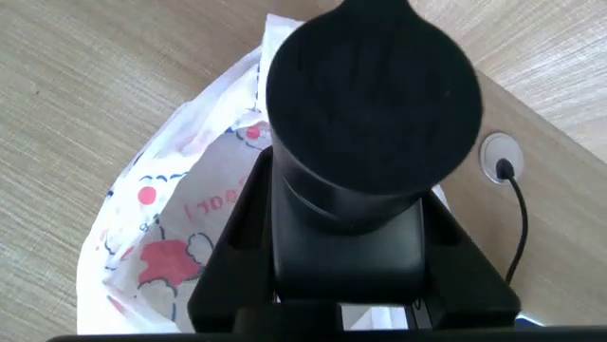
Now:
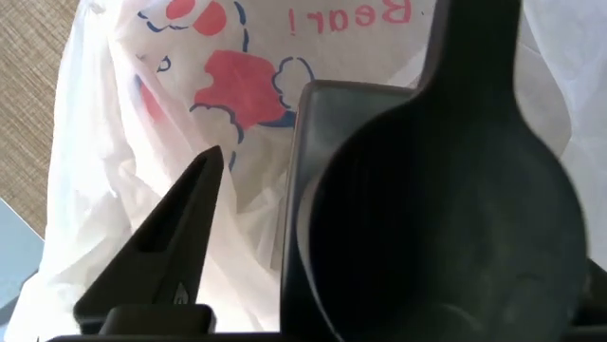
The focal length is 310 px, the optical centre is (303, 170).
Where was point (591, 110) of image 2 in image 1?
hidden
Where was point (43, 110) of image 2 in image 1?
[27, 326]
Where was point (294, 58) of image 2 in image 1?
[196, 234]
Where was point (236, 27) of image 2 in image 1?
[154, 227]
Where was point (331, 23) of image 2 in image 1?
[212, 205]
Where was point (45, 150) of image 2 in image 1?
out of view
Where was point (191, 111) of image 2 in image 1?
[138, 289]
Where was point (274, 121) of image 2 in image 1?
[193, 275]
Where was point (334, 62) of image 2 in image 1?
[221, 227]
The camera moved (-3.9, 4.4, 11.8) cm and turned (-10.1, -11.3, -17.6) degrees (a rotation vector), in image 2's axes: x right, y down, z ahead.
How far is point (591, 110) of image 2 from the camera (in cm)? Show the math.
Match in image 1: hidden, so can't triangulate
Depth: about 14.6 cm
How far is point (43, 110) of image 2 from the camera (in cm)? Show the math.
Match in image 1: (27, 326)
Lens distortion: small
Without the rotation = (27, 326) rotated by (10.1, 11.3, 17.6) degrees = (110, 183)
Shift in y = 183 - 110 = 73 px
Pixels from centre = 183 - 170 = 13 px
Depth = (focal length * move down - pixels from centre * move ahead) / shift = (310 * 4.4 - 13 * 11.8) / 73 = (1364 - 153.4) / 73 = 1210.6 / 73 = 16.6 cm
